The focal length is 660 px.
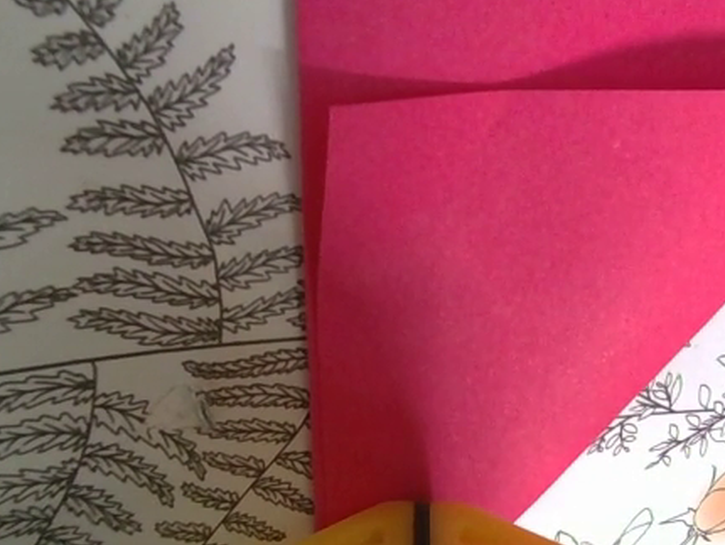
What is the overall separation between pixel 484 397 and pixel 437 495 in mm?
16

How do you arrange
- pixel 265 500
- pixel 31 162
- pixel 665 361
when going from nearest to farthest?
pixel 31 162 < pixel 265 500 < pixel 665 361

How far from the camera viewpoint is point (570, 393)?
0.095 meters

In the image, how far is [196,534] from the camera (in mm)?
81

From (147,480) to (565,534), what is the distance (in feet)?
0.229

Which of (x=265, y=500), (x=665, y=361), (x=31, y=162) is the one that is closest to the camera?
(x=31, y=162)

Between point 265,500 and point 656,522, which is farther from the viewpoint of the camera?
point 656,522

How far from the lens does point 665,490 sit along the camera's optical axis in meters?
0.115

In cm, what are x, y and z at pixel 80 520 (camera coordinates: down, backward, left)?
(2.8, -7.5, 3.2)

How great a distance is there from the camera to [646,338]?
0.099m

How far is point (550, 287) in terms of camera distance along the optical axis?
0.284 ft

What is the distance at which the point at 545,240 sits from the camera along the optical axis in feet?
0.276

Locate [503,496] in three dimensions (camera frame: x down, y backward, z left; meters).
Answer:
(0.034, -0.097, -0.021)

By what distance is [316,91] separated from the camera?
0.071m

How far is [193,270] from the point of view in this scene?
2.83 inches

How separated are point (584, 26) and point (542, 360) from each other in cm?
4.4

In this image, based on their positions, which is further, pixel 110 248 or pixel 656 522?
pixel 656 522

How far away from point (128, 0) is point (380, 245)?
0.035m

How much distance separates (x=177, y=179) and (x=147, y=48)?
1.3 cm

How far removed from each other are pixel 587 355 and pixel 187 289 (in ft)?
0.186

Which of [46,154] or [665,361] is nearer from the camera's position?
[46,154]

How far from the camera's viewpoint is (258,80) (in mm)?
69

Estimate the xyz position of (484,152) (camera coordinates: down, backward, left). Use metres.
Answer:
(-0.014, -0.077, -0.014)
